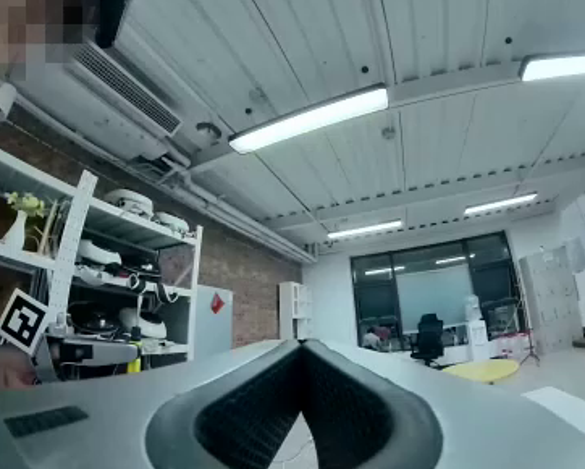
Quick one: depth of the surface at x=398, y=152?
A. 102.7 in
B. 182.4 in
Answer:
A
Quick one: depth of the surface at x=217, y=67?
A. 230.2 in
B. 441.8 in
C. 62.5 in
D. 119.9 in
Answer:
C
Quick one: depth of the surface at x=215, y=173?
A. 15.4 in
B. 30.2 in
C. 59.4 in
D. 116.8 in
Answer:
D
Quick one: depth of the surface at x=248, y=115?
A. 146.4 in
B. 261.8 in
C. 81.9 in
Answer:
C
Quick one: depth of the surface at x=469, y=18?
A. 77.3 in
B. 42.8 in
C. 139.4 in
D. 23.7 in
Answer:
B
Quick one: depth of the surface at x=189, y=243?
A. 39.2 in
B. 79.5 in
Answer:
B
